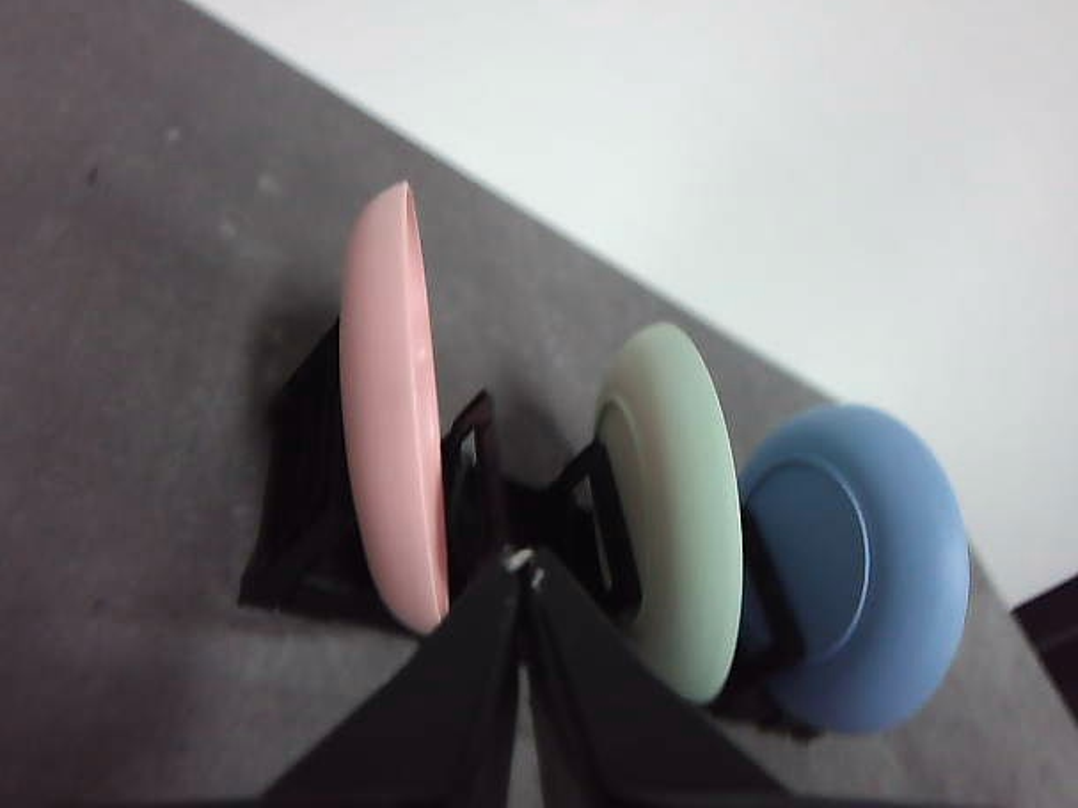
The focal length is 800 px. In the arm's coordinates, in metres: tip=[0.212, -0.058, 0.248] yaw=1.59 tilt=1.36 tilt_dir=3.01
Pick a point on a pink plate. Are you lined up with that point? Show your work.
Pink plate: at (389, 409)
Where the gripper would land, going straight down: below the picture
Gap right in the picture ≈ 0.001 m
Gap up in the picture ≈ 0.126 m
Picture right, in the arm's axes = (cos(yaw), sin(yaw)) = (cos(1.59), sin(1.59)) = (-0.019, 1.000)
Picture up, in the arm's axes = (-sin(yaw), cos(yaw)) = (-1.000, -0.019)
Move = gap right × picture right + gap up × picture up = 0.001 × (-0.019, 1.000) + 0.126 × (-1.000, -0.019) = (-0.126, -0.001) m
Goal = tip + move = (0.212, -0.058) + (-0.126, -0.001) = (0.086, -0.059) m
Distance to move = √((-0.126)² + (-0.001)²) = 0.126 m
Lined up (within 0.02 m)? 0.126 ≥ 0.02, so no
